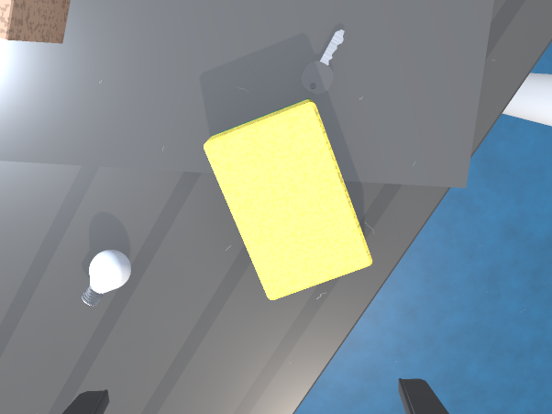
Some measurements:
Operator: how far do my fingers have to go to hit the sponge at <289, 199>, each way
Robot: 1.1 centimeters to the right, 0.5 centimeters up and 18.4 centimeters forward
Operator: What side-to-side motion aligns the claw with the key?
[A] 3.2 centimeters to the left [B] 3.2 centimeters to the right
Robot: B
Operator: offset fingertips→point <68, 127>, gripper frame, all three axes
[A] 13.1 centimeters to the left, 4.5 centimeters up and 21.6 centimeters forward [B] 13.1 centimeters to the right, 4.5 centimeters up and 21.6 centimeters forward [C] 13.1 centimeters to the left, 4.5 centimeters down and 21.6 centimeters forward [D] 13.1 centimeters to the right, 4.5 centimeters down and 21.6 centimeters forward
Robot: A
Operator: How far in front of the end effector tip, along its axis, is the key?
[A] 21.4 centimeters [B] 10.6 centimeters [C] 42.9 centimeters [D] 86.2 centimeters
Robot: A
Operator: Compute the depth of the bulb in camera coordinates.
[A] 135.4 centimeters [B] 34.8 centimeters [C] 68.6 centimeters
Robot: B
